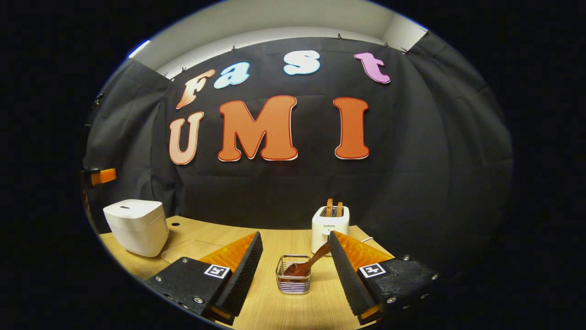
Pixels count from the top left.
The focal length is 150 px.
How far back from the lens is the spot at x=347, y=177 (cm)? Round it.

About 55 cm

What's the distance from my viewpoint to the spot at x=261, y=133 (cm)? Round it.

About 54 cm

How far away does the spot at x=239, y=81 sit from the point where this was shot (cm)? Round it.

About 56 cm

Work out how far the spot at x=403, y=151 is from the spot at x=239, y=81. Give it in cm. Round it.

About 85 cm

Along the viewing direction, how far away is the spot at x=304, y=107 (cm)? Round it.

About 53 cm

